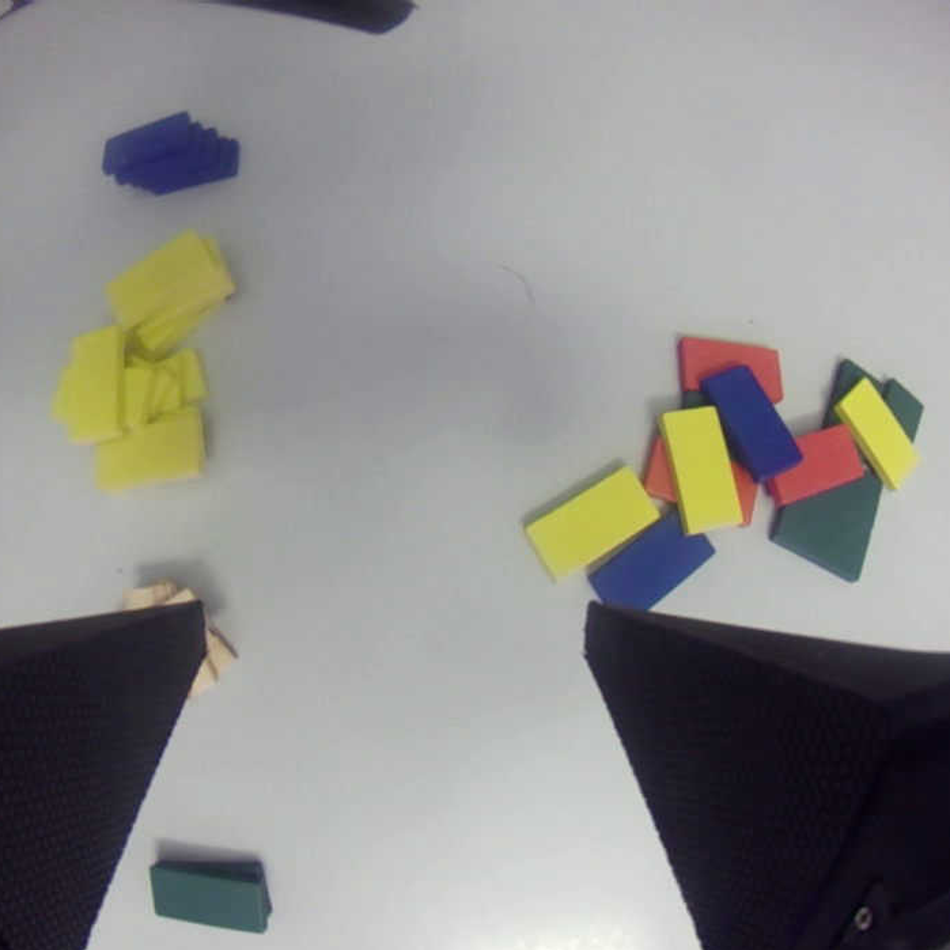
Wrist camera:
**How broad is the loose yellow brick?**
23 millimetres

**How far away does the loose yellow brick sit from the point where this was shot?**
197 millimetres

